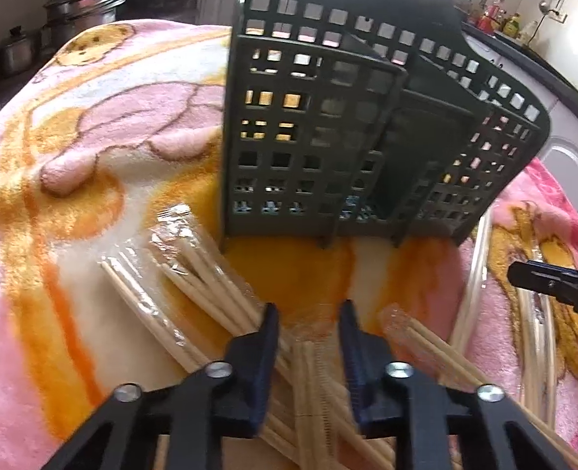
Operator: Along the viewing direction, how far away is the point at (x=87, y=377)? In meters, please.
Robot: 0.100 meters
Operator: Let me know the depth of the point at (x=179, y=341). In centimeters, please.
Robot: 12.1 centimeters
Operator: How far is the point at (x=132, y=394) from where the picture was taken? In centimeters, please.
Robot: 6.4 centimeters
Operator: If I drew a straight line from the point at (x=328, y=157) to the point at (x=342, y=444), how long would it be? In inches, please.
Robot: 4.9 inches
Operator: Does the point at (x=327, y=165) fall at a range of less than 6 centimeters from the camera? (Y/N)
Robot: N
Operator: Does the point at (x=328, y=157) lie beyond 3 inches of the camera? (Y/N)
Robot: Y
